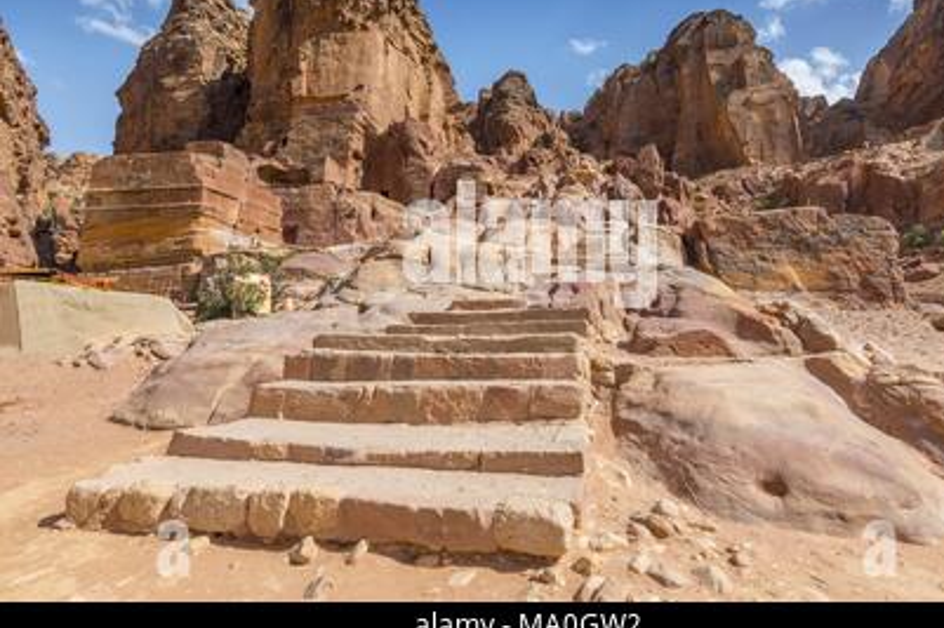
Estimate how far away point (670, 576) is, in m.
2.035
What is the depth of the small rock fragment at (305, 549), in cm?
227.0
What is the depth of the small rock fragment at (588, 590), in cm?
195.7
